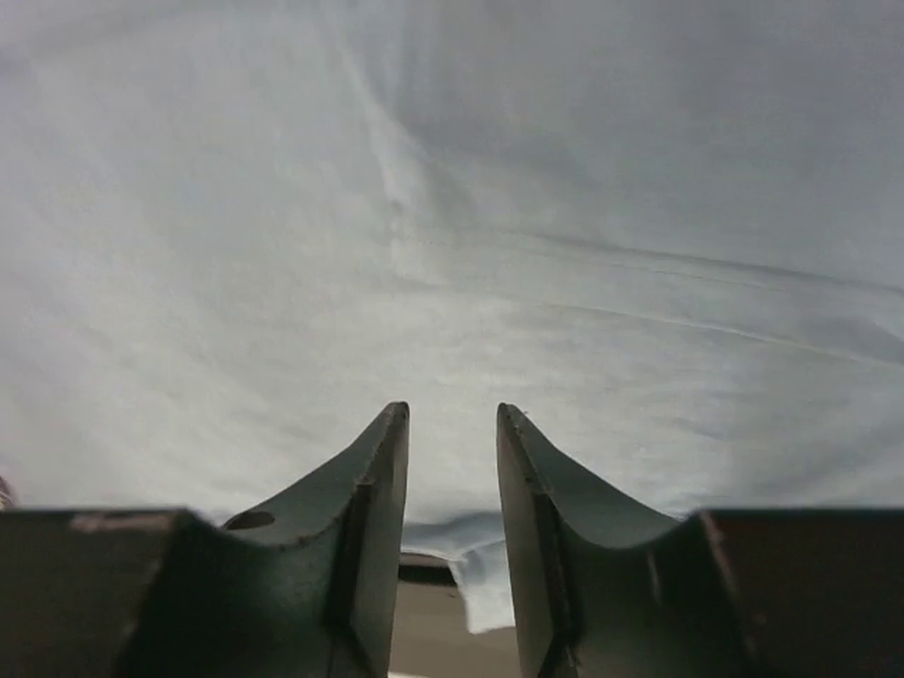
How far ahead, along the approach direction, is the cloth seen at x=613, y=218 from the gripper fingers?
77 mm
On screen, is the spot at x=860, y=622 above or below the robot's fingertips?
Below
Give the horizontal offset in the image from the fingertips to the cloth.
Right by 57 mm
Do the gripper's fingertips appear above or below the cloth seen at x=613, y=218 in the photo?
Below
